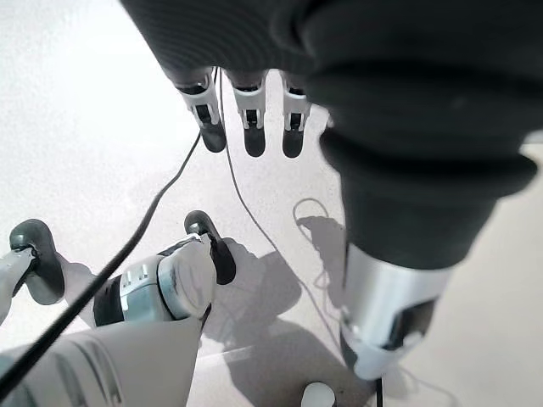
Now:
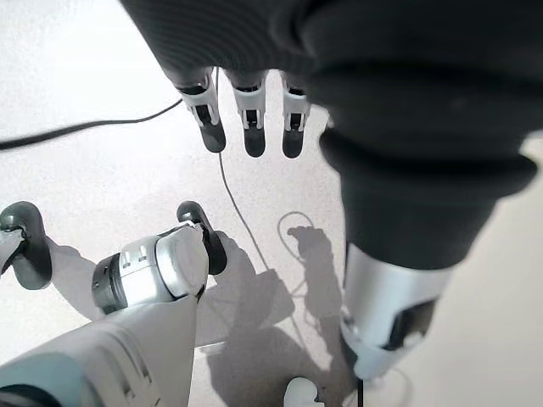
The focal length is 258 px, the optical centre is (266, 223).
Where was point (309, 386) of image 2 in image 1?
[326, 391]
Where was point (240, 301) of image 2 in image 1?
[253, 308]
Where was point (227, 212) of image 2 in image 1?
[235, 219]
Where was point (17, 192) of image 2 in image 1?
[25, 210]
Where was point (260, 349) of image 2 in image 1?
[276, 356]
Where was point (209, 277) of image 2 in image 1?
[218, 288]
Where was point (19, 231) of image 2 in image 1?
[30, 250]
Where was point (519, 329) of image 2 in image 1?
out of view
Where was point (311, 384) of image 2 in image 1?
[329, 389]
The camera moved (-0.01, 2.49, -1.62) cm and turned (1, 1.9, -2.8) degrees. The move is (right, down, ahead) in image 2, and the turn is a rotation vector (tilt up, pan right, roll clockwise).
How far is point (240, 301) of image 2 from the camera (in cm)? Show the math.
In image 1: (253, 308)
Lens distortion: small
With the camera's turn undone = (253, 308) rotated by (-1, -1.9, 2.8) degrees = (240, 312)
Parallax in y = 312 - 301 = 11 px
Pixels from centre = 312 - 223 = 89 px
Depth = (focal length × move down - pixels from centre × move ahead) / parallax = (258 × 2.49 - 89 × (-1.62)) / 11 = (642.42 - (-144.18)) / 11 = 786.6 / 11 = 71.5 cm
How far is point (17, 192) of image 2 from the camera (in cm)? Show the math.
In image 1: (25, 210)
Lens distortion: too large to triangulate
Estimated depth ≈ 60.2 cm
